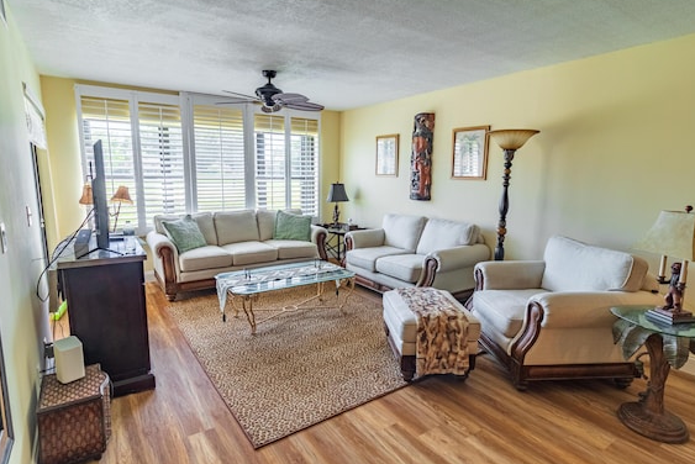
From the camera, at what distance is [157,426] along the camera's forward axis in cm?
214

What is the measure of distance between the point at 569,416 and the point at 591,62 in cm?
286

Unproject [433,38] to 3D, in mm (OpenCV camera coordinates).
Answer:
(640, -1435, 2963)

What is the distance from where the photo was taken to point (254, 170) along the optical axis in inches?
220

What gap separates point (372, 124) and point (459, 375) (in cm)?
408

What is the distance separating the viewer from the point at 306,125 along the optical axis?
6051mm

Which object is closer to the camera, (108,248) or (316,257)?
(108,248)

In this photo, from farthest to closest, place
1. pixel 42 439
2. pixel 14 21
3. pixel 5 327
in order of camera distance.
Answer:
pixel 14 21 > pixel 42 439 > pixel 5 327

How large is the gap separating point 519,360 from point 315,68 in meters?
3.06

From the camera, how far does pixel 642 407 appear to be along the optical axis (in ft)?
7.66

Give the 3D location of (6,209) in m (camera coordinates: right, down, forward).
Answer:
(-1.60, -0.11, 1.77)

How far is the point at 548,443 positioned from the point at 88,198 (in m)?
4.52

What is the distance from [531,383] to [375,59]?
2.88 metres

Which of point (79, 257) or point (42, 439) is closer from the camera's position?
point (42, 439)

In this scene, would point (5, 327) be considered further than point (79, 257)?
No

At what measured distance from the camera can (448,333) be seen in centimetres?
265

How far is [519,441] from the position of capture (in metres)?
2.12

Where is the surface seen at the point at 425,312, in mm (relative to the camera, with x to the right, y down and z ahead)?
(538, 565, 2698)

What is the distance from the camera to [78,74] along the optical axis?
410cm

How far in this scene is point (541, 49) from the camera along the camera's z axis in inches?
127

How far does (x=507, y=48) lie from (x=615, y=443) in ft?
9.27

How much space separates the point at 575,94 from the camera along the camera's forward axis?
3.54 metres

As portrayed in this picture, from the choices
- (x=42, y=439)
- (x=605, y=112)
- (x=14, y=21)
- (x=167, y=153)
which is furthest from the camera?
(x=167, y=153)
